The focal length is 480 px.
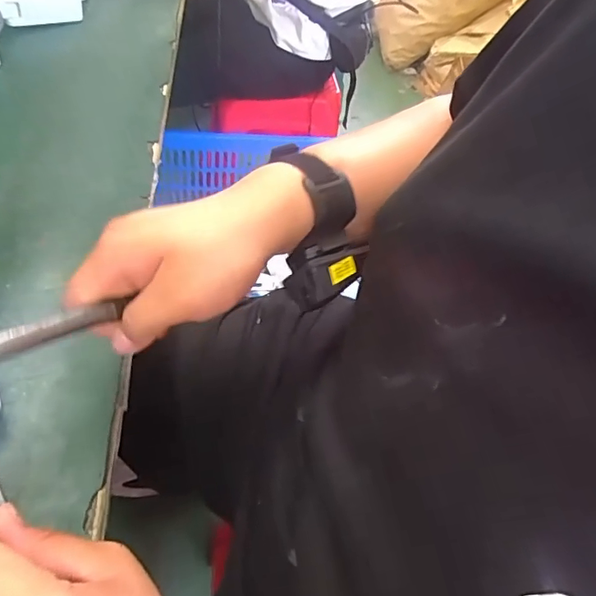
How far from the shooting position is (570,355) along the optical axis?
184mm

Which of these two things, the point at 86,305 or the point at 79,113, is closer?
the point at 86,305

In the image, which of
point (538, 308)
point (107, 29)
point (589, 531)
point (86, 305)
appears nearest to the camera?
point (589, 531)

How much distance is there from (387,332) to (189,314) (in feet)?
0.386

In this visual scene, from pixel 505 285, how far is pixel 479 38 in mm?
2173

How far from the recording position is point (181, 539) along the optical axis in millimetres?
923

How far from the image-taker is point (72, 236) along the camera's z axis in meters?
0.401

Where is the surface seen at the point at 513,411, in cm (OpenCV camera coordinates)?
(8.0, 4.1, 19.6)

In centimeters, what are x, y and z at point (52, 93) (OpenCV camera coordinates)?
(-30.3, -25.3, 54.9)

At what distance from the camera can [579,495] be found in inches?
6.66

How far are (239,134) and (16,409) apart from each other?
87.9 cm

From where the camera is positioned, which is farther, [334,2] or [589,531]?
[334,2]

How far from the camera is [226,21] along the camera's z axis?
95.3cm

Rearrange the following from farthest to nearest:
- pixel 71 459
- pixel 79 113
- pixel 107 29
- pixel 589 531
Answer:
pixel 107 29 > pixel 79 113 > pixel 71 459 > pixel 589 531

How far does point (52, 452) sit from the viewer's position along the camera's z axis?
30.3 centimetres

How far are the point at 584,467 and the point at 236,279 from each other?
0.559 feet

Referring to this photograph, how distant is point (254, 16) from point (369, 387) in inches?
37.88

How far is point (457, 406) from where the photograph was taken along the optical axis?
224mm

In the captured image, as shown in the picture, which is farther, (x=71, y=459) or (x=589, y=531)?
(x=71, y=459)

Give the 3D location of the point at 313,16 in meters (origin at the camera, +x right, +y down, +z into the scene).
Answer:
(0.028, -0.572, 0.933)

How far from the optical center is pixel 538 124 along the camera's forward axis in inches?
9.03

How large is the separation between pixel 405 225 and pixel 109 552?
0.229 metres

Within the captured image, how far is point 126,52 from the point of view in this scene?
0.614 m
